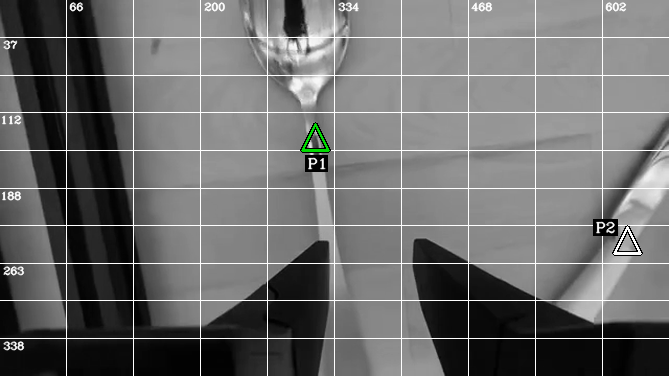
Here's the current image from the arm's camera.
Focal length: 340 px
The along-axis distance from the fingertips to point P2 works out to 4.7 cm.
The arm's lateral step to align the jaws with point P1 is 2.0 cm to the left.
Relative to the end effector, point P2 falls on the right.
